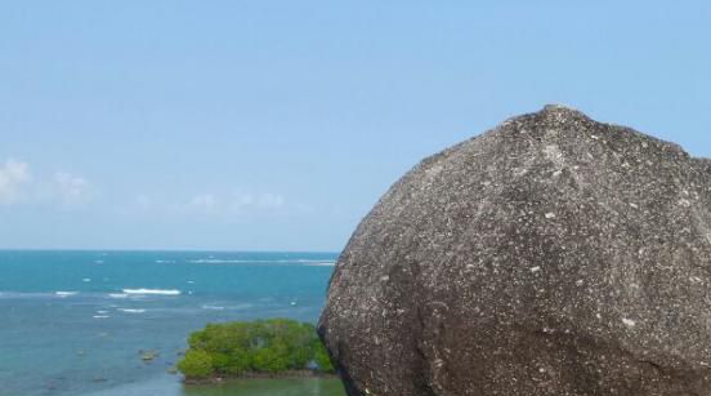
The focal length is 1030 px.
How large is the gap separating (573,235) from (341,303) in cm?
228

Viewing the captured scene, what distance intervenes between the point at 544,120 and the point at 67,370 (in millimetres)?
50620

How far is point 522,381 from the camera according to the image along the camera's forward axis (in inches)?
342

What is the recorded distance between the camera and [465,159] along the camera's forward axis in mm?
10227

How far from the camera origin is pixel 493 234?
30.0 ft

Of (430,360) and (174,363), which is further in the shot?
(174,363)

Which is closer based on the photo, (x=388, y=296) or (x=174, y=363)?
(x=388, y=296)

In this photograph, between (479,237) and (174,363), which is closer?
(479,237)

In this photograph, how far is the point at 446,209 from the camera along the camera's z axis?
9692mm

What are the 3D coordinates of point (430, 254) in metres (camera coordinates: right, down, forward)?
(0.68, 0.52, 9.30)

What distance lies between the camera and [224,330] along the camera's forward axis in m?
59.0

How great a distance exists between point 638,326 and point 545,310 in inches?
30.4

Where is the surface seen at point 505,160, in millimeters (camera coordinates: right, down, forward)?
(1418, -344, 9899)

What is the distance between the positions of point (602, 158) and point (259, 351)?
50.3 meters

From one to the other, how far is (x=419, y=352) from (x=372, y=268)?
3.74 feet

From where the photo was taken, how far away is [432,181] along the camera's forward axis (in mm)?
10237

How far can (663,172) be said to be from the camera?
992 cm

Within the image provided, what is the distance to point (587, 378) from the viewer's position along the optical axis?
28.4 feet

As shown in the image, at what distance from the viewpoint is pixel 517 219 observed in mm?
9219

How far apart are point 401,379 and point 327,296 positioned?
5.30 ft

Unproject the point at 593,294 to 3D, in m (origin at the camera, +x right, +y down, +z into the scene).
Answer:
(1.98, 0.81, 8.66)
